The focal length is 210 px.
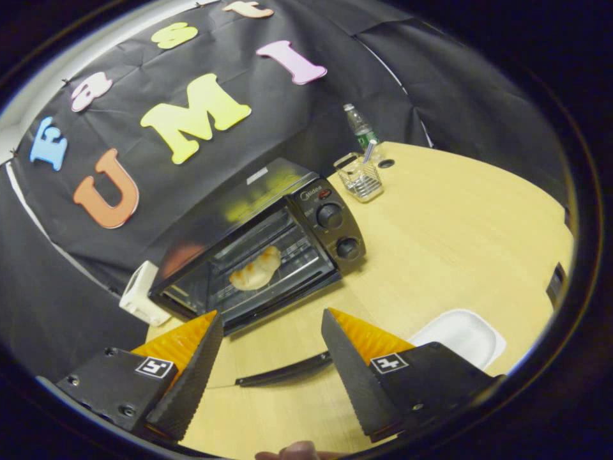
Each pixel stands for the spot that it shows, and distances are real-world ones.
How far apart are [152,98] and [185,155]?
1.147ft

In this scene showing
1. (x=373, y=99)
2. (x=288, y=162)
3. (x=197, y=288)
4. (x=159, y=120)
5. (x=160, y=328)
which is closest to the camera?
(x=197, y=288)

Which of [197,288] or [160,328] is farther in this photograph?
[160,328]

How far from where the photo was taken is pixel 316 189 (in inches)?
9.66

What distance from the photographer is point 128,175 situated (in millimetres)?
536

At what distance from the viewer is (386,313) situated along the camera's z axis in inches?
9.95

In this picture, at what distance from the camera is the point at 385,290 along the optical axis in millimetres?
284

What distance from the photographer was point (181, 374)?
53 mm

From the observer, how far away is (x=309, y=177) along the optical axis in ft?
0.826

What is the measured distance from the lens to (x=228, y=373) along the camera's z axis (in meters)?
0.263

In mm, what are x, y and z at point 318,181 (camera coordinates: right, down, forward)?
(16, -66, 241)

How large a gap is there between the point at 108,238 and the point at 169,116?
644 mm

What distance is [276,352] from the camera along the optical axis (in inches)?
10.82

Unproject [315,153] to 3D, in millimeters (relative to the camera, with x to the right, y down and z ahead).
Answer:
(46, -336, 745)

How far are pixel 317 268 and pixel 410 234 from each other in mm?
181

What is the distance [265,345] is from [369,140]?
657 millimetres

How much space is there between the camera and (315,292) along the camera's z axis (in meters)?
0.345

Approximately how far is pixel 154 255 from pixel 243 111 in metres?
0.761

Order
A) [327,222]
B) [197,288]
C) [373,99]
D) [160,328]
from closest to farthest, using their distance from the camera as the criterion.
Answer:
[327,222] < [197,288] < [160,328] < [373,99]

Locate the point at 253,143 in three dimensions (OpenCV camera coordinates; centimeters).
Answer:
(-18.2, -36.3, 67.1)

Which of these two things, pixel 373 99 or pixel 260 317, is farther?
pixel 373 99

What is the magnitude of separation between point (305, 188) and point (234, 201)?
0.169 m

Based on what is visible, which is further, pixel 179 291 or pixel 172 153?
pixel 172 153
